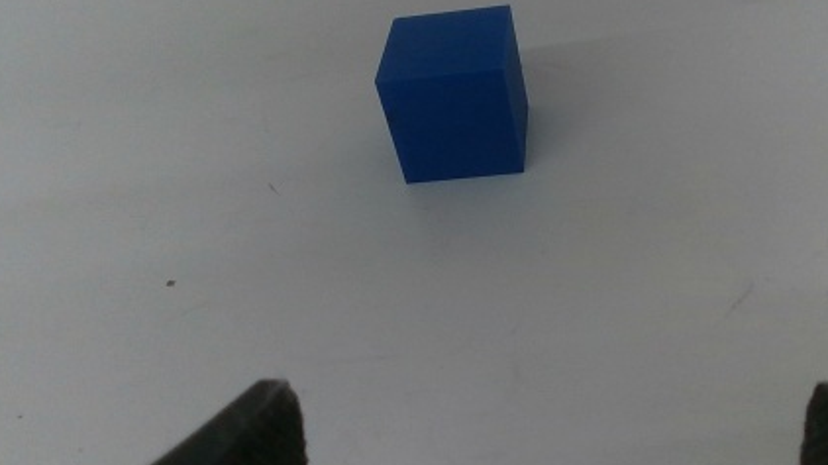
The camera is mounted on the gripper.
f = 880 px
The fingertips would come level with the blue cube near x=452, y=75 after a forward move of 23 cm.
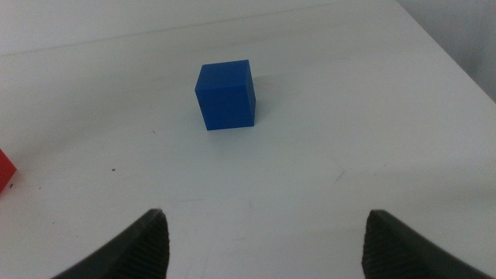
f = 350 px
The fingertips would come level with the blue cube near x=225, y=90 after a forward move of 23 cm.
